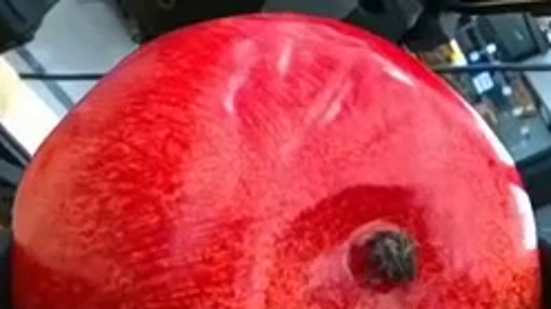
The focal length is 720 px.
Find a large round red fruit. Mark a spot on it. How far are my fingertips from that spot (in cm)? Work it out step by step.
Where the fingertips would meet: pixel (265, 266), depth ≈ 11.0 cm
Large round red fruit: pixel (274, 263), depth ≈ 8.0 cm
Forward = object depth - fingertip depth = 8.0 - 11.0 = -3.0 cm
Right of the fingertips ≈ -0.2 cm
Down from the fingertips ≈ -0.5 cm
Total distance = √(forward² + right² + down²) = √((-3.0)² + (-0.2)² + (-0.5)²) = 3.0 cm
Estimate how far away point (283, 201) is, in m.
0.081
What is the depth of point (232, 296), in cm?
7.9
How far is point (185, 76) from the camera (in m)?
0.087
